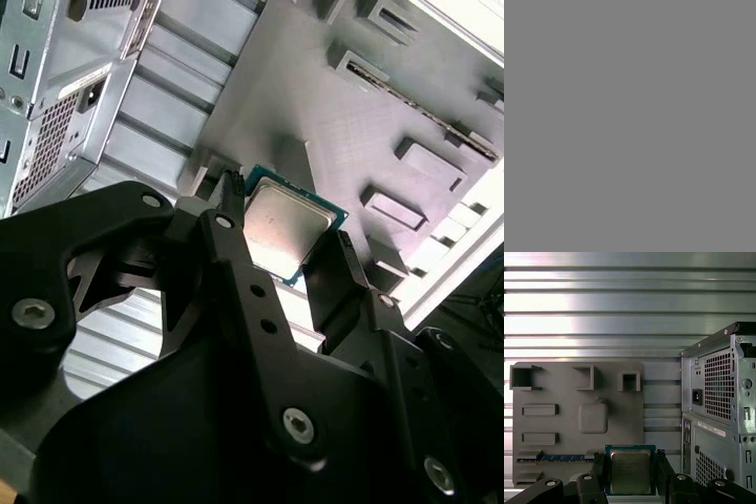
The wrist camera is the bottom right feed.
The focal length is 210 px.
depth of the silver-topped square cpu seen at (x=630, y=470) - 5.8 in
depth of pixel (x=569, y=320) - 14.0 in
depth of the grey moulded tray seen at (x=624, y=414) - 13.7 in
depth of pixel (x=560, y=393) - 13.4 in
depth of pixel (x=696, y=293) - 14.6 in
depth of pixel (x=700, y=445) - 10.9 in
